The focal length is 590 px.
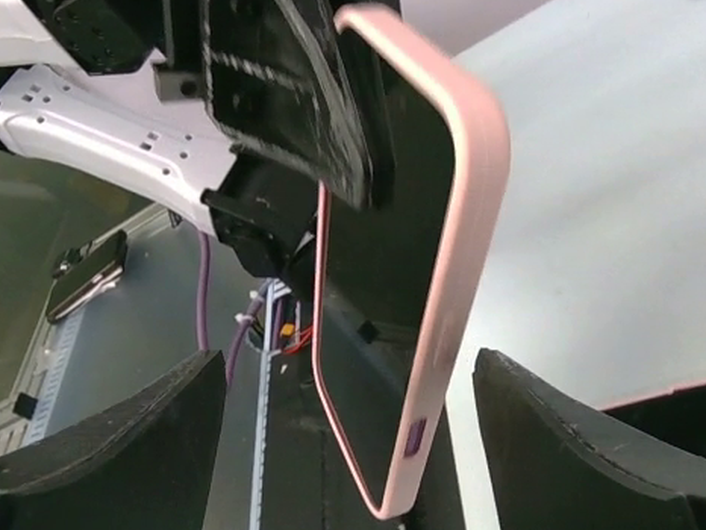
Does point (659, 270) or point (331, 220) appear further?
point (659, 270)

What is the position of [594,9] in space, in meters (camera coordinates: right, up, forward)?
(0.233, 0.246, 0.580)

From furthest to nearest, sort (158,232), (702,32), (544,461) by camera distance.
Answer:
(158,232)
(702,32)
(544,461)

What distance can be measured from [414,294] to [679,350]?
27.1 cm

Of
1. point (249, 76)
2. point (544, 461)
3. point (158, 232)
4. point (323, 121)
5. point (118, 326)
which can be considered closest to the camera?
point (544, 461)

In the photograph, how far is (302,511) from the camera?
0.417m

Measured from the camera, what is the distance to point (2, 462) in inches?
3.11

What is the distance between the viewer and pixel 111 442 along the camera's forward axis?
8.6 cm

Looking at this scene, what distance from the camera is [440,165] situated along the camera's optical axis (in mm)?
119

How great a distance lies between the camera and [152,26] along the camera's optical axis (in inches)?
11.59

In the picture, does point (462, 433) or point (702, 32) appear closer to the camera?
point (462, 433)

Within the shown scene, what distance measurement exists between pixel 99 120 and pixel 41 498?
17.90 inches

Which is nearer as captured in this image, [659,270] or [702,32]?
[659,270]

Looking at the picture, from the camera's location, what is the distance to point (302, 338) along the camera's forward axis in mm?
521

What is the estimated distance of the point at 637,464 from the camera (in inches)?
2.94

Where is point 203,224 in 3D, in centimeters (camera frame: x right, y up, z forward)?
(-11.6, 3.1, 46.4)

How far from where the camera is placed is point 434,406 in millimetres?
156

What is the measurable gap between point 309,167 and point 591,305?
279 millimetres

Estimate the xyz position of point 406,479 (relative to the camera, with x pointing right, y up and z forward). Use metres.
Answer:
(0.016, -0.066, 0.178)

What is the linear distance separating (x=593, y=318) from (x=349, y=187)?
279mm

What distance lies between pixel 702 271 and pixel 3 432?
79.8cm

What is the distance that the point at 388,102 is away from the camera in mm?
140

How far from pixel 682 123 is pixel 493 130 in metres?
0.402
